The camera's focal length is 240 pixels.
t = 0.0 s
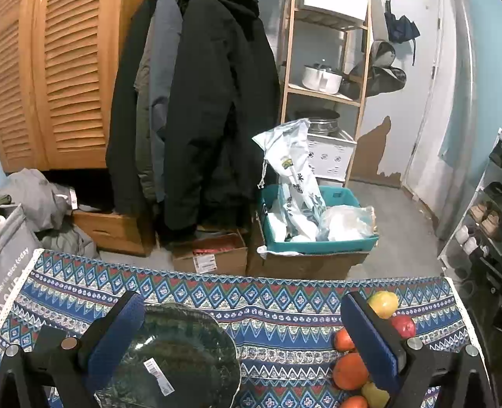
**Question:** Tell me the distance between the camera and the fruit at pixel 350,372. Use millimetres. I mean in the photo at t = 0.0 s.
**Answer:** 281 millimeters.

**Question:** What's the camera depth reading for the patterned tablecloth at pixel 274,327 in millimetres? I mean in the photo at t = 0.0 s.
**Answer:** 384 millimeters.

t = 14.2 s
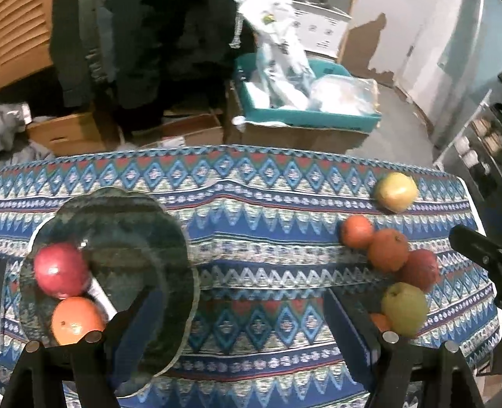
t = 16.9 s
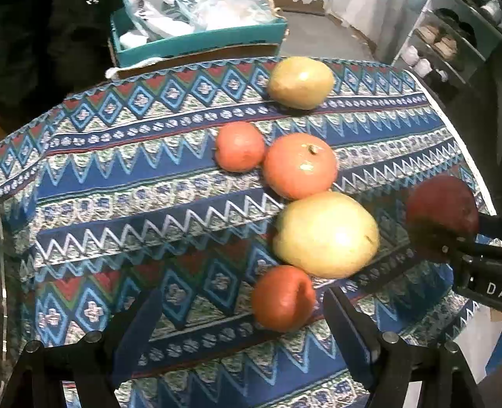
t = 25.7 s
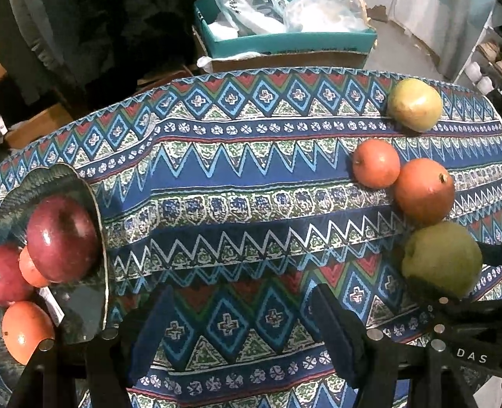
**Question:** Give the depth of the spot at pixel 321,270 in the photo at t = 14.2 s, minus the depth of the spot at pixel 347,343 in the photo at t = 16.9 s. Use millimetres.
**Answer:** 210 millimeters.

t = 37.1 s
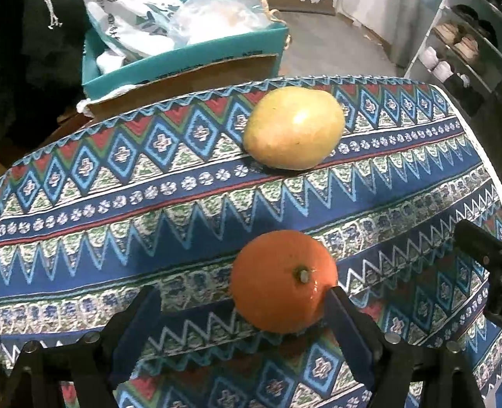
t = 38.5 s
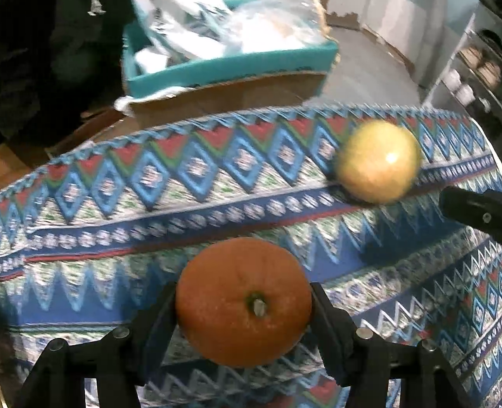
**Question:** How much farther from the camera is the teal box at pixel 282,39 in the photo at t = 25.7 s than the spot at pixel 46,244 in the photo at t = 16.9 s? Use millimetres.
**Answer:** 204 millimeters.

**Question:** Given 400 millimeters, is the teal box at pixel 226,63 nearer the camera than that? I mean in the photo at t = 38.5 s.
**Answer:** Yes.

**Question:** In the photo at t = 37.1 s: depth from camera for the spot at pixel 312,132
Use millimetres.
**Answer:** 152 millimeters.

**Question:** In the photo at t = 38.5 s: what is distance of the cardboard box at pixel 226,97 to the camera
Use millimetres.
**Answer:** 351 millimeters.

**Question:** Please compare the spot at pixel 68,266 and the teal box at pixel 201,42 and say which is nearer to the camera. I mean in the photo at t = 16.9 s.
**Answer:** The spot at pixel 68,266.

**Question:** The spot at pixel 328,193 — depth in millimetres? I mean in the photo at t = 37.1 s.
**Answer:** 194 millimeters.

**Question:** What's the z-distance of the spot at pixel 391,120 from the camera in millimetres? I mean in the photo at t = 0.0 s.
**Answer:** 1503 millimeters.

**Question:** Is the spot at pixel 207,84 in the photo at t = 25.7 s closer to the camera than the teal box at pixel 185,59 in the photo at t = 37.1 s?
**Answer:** Yes.

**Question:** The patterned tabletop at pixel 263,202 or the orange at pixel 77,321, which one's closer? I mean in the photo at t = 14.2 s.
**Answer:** The orange.

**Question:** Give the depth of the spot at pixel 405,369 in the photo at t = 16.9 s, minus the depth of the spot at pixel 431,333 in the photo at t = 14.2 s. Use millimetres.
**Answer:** -197 millimeters.

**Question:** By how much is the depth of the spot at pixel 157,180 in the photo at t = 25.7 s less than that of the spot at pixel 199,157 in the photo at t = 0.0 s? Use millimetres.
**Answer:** 411 millimeters.

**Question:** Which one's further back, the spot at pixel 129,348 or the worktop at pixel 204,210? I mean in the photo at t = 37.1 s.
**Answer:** The worktop at pixel 204,210.

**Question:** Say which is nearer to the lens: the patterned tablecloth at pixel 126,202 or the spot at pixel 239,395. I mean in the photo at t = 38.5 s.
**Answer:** The spot at pixel 239,395.

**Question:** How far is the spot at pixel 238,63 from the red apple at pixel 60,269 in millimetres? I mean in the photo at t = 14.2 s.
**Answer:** 576 millimeters.

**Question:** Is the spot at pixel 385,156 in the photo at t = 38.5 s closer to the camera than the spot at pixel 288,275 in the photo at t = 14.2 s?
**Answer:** Yes.

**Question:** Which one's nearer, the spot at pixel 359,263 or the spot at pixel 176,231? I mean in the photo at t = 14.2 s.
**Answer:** The spot at pixel 176,231.

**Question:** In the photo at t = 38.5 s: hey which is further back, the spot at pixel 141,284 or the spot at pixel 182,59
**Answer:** The spot at pixel 182,59.

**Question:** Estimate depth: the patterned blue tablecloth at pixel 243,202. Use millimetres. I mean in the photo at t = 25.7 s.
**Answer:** 187 millimeters.

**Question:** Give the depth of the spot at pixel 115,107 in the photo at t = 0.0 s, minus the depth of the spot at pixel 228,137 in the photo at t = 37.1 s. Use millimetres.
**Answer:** 347 millimeters.

